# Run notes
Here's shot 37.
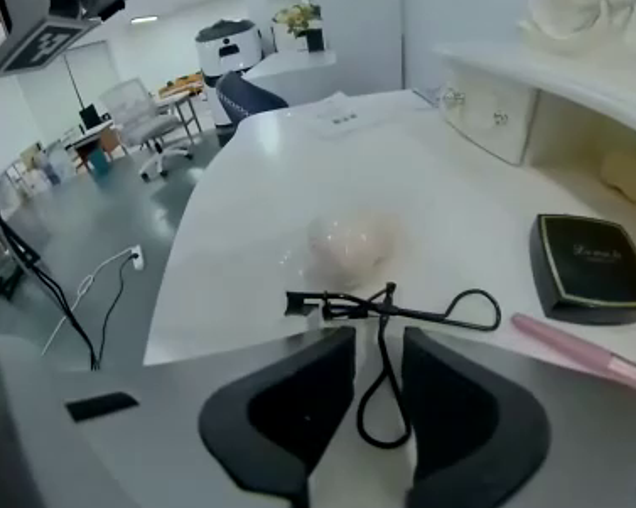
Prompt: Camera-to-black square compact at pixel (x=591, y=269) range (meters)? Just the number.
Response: 0.085

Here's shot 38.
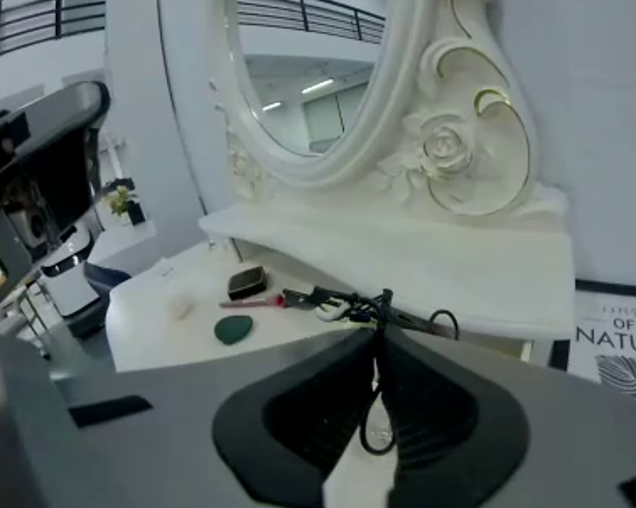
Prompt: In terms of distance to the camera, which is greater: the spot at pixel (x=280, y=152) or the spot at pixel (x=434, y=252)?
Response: spot at pixel (x=280, y=152)

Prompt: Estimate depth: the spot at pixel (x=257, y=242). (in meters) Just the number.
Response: 0.430

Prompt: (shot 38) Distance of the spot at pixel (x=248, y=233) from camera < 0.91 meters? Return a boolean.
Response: True

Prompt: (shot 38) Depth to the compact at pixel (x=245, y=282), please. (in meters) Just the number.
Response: 0.454

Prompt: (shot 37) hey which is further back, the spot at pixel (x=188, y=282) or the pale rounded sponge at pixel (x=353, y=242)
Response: spot at pixel (x=188, y=282)

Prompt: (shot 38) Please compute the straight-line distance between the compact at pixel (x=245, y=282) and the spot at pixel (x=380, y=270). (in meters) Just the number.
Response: 0.280

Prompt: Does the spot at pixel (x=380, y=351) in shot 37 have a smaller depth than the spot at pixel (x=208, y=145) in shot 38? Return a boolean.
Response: True

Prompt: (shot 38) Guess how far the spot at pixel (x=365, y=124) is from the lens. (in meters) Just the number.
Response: 0.273

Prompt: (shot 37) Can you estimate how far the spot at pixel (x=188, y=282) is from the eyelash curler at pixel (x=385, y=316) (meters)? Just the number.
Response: 0.128

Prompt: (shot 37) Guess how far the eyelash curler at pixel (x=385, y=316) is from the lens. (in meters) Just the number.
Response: 0.124

